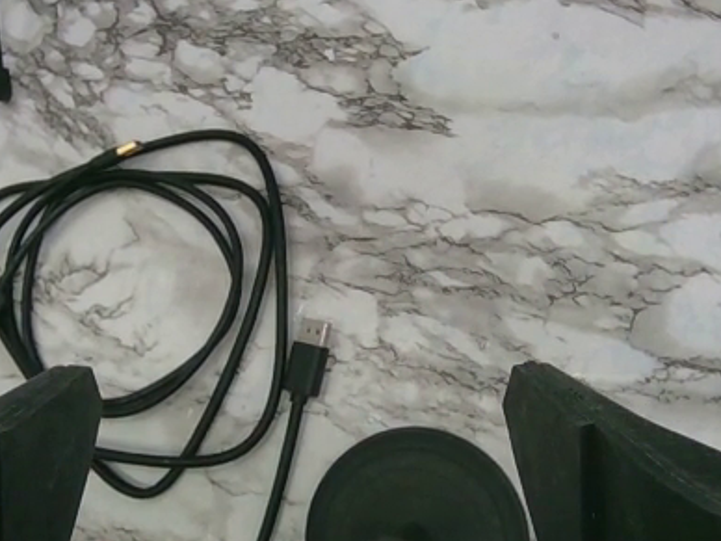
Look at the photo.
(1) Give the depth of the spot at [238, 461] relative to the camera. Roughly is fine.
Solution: Approximately 15 inches
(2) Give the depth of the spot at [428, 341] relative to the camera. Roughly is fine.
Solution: Approximately 15 inches
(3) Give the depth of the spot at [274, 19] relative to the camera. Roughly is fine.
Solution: Approximately 18 inches
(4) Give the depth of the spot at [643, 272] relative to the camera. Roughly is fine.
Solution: Approximately 15 inches
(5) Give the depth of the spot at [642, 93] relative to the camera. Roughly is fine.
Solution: Approximately 16 inches
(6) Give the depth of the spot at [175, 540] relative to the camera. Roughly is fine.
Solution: Approximately 15 inches
